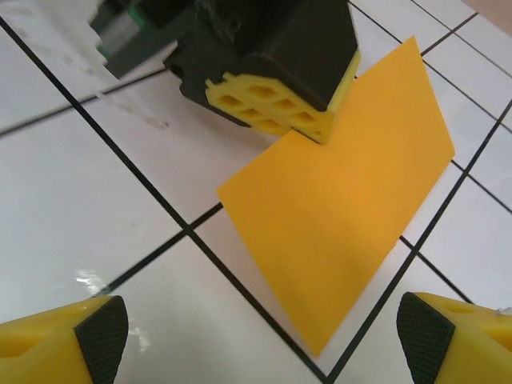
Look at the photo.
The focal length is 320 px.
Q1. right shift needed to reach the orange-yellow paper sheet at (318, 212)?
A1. yes

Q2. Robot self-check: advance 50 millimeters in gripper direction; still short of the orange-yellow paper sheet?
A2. yes

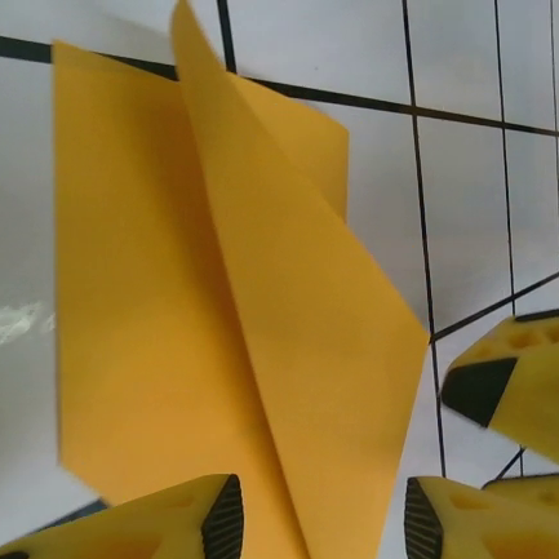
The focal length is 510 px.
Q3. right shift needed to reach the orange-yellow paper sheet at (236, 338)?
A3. no

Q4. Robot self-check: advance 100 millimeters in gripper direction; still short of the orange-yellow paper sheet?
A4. no

